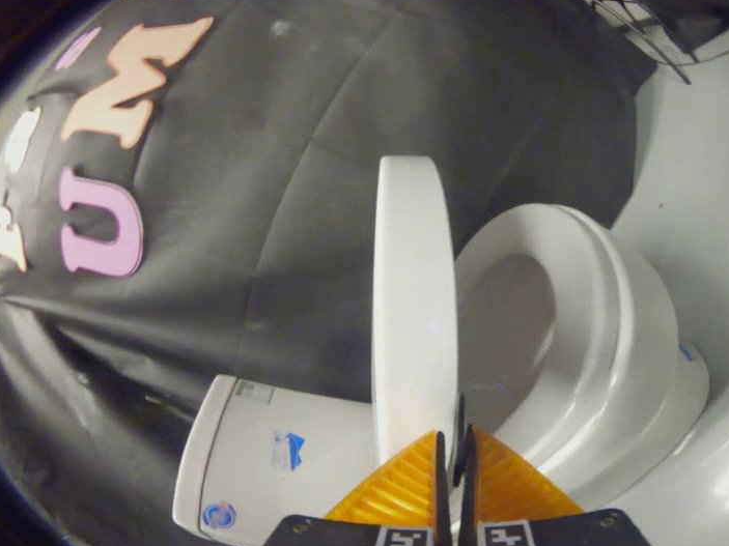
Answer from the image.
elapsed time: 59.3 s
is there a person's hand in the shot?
No, there's no person's hand in view.
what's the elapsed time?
59.3 s
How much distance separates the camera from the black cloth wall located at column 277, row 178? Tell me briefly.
That's 618 mm.
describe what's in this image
A wrist-camera view of a white toilet with its lid up, orange gripper fingers at the lid, and a black sheet with pastel letters behind it.
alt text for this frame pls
A gripper with orange fingers at the raised lid of a white toilet, in front of a black sheet with colored letters.
